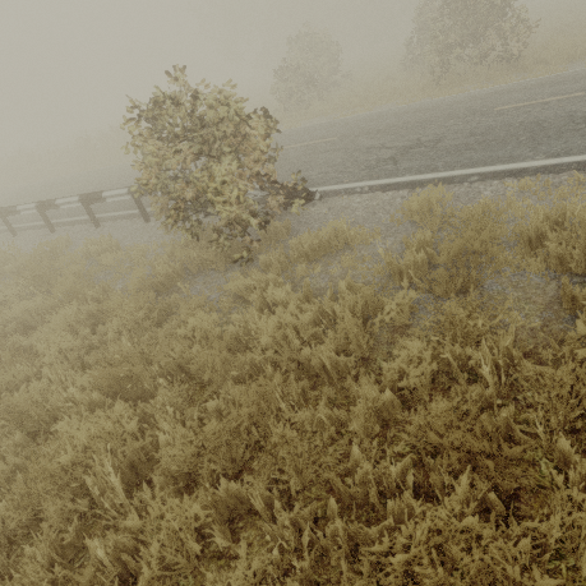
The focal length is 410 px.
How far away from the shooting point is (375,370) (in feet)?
13.3

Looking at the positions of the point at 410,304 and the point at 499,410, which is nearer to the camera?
the point at 499,410

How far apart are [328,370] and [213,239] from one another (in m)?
2.85

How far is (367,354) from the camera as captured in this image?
3.99m

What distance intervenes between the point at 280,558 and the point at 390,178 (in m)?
6.36

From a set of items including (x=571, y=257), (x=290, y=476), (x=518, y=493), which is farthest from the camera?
(x=571, y=257)

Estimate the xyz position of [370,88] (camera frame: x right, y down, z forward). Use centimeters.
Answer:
(370, -963, 1824)

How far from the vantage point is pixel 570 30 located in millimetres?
16308

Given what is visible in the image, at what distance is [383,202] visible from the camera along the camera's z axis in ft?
22.9

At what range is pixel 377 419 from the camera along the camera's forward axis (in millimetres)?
3489

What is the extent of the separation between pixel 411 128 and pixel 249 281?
6764mm

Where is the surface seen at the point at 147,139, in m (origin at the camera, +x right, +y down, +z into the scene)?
(-2.09, -2.24, 5.89)

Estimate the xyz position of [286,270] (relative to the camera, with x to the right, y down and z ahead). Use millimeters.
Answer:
(-73, -355, 5973)

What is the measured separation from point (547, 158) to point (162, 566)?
7054 mm

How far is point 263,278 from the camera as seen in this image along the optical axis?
536 cm

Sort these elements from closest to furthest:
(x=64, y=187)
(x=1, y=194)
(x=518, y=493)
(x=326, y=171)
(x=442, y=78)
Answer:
(x=518, y=493) < (x=326, y=171) < (x=442, y=78) < (x=64, y=187) < (x=1, y=194)

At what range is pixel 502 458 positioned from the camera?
8.29 ft

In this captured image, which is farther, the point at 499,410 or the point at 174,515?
the point at 499,410

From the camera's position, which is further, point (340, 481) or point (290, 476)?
point (290, 476)

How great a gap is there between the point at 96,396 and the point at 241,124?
177 inches

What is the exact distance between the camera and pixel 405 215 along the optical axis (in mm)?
6141
